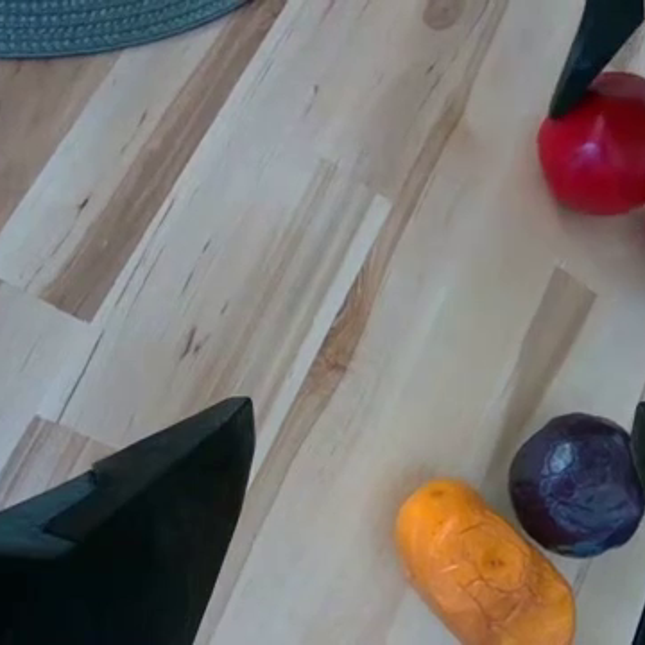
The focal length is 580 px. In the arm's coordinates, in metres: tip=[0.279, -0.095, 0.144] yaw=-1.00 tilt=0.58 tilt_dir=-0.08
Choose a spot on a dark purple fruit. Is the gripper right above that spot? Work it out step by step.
Dark purple fruit: at (576, 491)
Going straight down, the gripper lands at: (295, 404)
Error right in the picture ≈ 0.112 m
Error up in the picture ≈ -0.037 m
Picture right, in the arm's axes = (cos(yaw), sin(yaw)) = (cos(-1.00), sin(-1.00)) = (0.540, -0.841)
Picture up, in the arm's axes = (-sin(yaw), cos(yaw)) = (0.841, 0.540)
Move = error right × picture right + error up × picture up = 0.112 × (0.540, -0.841) + (-0.037) × (0.841, 0.540) = (0.029, -0.114) m
Goal = tip + move = (0.279, -0.095) + (0.029, -0.114) = (0.308, -0.209) m
Distance to move = √(0.029² + (-0.114)²) = 0.118 m
Lined up (within 0.02 m)? 0.118 ≥ 0.02, so no
